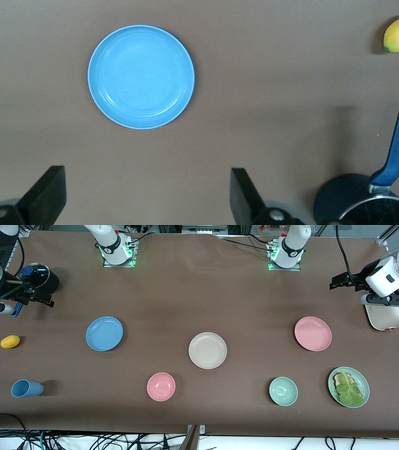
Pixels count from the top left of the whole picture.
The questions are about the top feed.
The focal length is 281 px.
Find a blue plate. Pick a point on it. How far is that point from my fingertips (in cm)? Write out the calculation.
Where the fingertips would meet: at (150, 174), depth ≈ 16.4 cm
Blue plate: at (140, 78), depth ≈ 54.4 cm
Forward = object depth - fingertip depth = 54.4 - 16.4 = 38.0 cm
Right of the fingertips ≈ -4.4 cm
Down from the fingertips ≈ -4.9 cm
Distance = sqrt(forward^2 + right^2 + down^2) = sqrt(38.0^2 + (-4.4)^2 + (-4.9)^2) = 38.6 cm
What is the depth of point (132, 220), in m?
0.611
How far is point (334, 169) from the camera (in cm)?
58.0
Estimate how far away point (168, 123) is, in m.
0.567
